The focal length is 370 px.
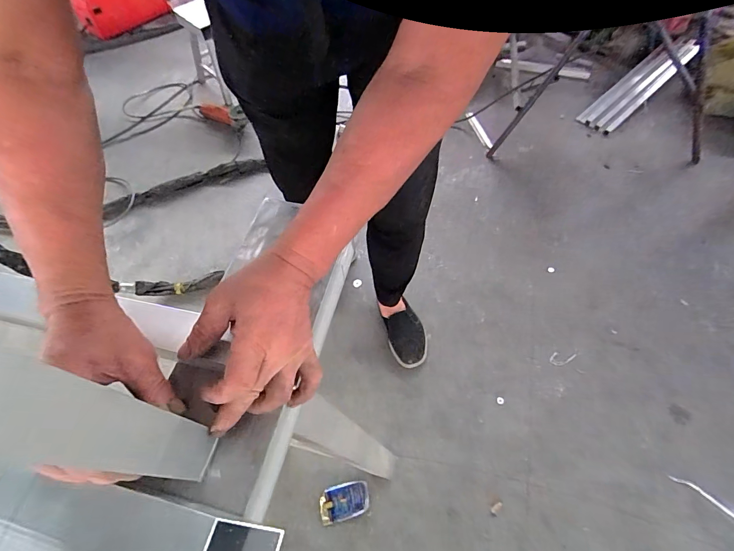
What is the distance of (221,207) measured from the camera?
134.2 cm

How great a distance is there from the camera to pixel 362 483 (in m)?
0.849

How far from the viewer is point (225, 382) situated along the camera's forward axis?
286mm

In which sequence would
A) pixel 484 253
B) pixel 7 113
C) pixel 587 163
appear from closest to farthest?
pixel 7 113 < pixel 484 253 < pixel 587 163

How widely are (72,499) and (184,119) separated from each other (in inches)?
65.52

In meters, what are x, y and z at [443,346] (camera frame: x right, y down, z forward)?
(0.214, 0.198, 1.025)

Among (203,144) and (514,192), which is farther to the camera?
(203,144)

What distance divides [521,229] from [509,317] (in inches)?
13.38

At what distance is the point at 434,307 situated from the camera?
3.571 ft

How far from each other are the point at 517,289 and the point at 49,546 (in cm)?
108.7

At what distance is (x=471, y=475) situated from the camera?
86.3 cm

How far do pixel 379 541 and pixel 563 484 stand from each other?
447 millimetres

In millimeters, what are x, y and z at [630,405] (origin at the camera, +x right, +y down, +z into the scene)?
(674, 332, 940)

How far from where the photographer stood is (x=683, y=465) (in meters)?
0.871

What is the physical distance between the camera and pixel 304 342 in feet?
1.089

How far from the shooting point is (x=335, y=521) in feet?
2.687

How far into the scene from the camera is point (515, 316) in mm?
1058

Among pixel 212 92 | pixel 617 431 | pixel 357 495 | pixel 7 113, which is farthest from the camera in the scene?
pixel 212 92

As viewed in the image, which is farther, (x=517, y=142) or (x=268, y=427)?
(x=517, y=142)

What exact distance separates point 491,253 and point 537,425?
523mm

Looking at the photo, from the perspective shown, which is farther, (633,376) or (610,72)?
(610,72)

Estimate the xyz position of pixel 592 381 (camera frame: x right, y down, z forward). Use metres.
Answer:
(0.585, 0.274, 0.953)

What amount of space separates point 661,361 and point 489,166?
79.4 centimetres
